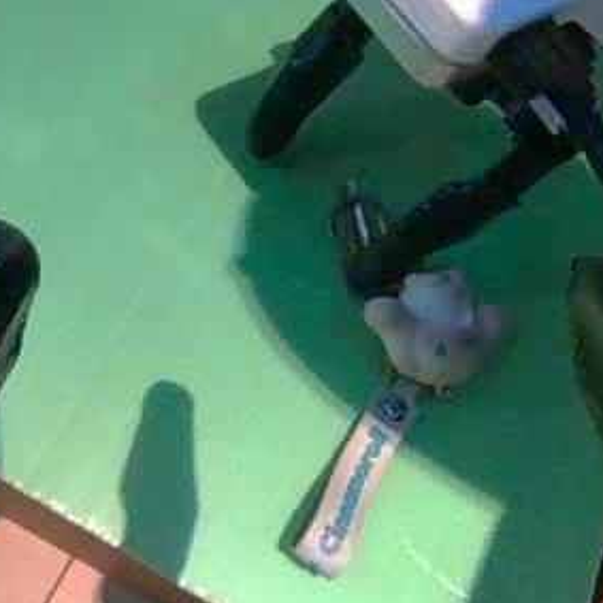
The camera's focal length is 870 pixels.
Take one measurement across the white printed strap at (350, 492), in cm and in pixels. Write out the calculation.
Real size ≈ 6.6 cm
Edge pixels: (314, 570), (404, 377)
Size in the image = √((404 - 314)² + (570 - 377)²) = 213 px
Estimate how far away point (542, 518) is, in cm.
26.1
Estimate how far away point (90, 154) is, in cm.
29.2
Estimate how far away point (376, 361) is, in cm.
27.7
